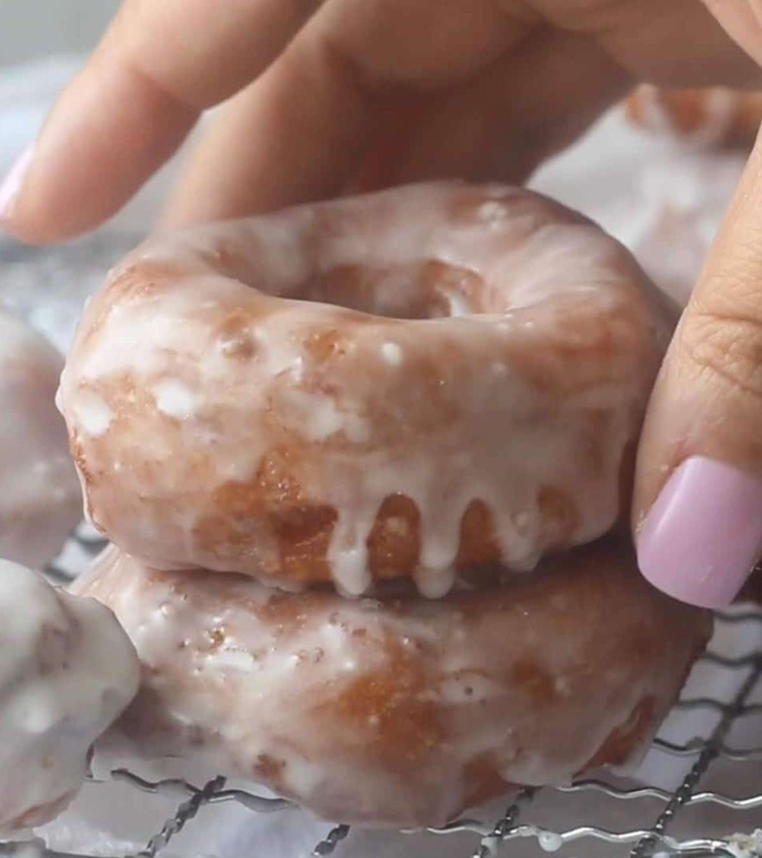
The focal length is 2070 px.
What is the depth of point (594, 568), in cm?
28.6
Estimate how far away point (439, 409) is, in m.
0.264
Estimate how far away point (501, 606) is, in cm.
27.8
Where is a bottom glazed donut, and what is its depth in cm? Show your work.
Pixel: (401, 683)
Endpoints: (144, 683), (684, 679)
Span in the image = sqrt((684 - 144)^2 + (683 - 679)^2) = 540 px
Actual span ≈ 7.2 cm
Distance = focal length * actual span / span in the image = 2070 * 7.2 / 540 = 27.6 cm
